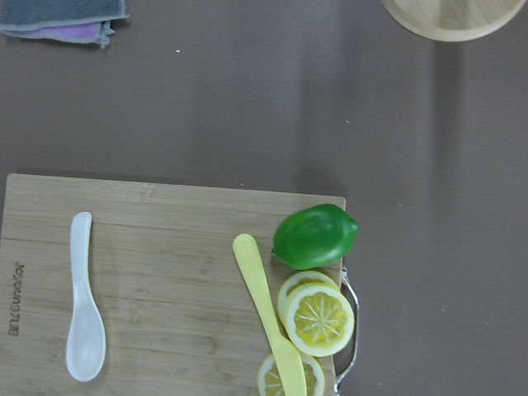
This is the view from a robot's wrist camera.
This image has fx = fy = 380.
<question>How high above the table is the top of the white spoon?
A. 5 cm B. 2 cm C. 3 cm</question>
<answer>C</answer>
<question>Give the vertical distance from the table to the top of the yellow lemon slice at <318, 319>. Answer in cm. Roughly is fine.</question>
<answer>3 cm.</answer>
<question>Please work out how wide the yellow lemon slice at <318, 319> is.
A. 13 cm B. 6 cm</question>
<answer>B</answer>
